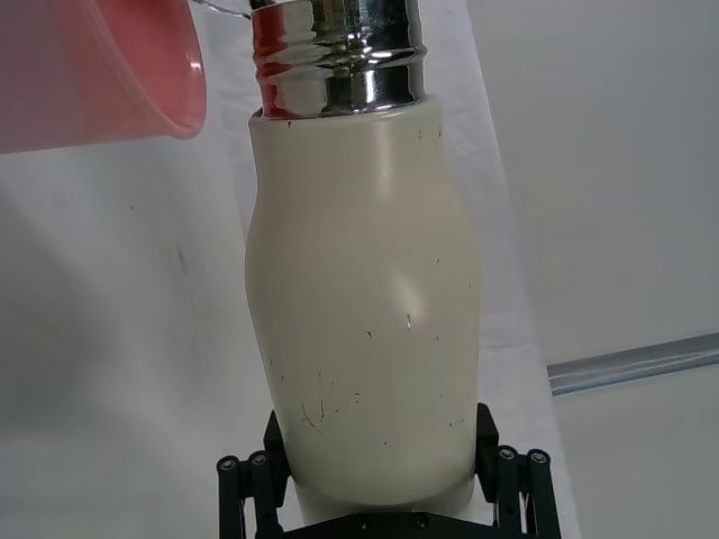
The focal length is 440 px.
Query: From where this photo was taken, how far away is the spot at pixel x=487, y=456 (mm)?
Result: It's roughly 150 mm from the lens.
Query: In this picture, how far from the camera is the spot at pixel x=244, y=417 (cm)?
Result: Its depth is about 35.8 cm.
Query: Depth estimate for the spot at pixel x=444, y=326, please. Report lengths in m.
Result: The depth is 0.119 m.
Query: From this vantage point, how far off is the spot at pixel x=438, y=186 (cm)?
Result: Somewhere near 11.0 cm.
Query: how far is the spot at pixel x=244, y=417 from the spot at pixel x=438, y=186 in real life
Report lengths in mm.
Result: Looks like 305 mm.
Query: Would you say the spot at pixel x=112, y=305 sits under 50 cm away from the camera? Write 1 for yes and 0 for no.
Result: 1
